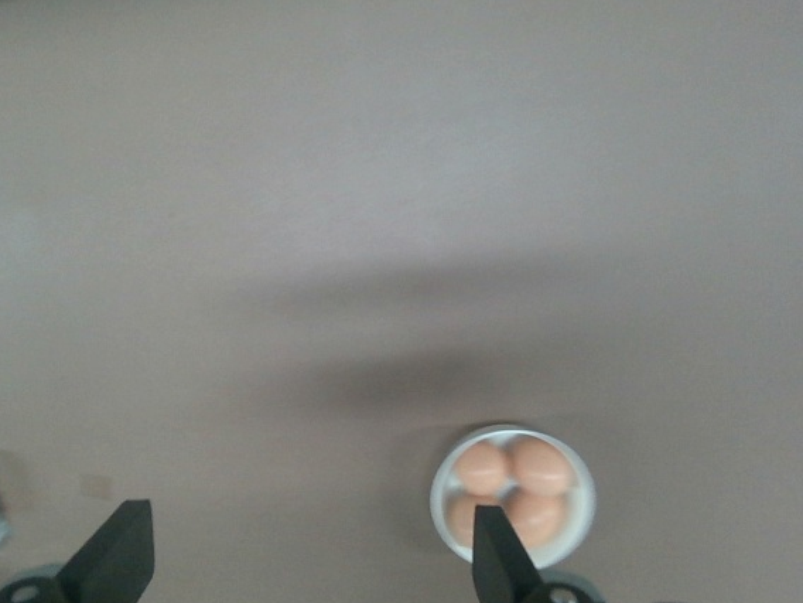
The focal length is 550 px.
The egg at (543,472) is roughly 43 mm across.
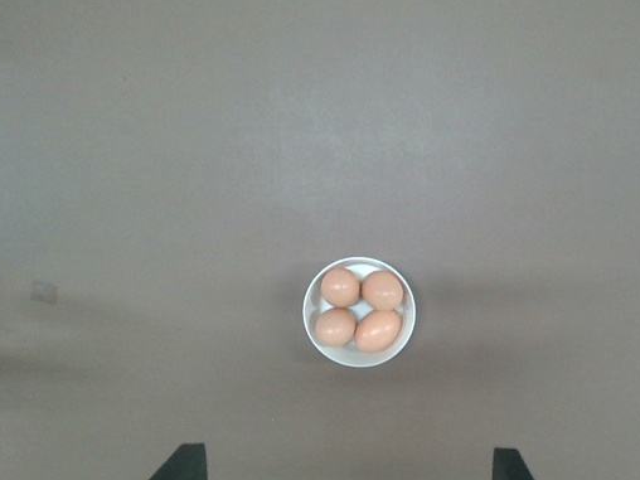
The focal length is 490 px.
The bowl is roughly 120 mm across.
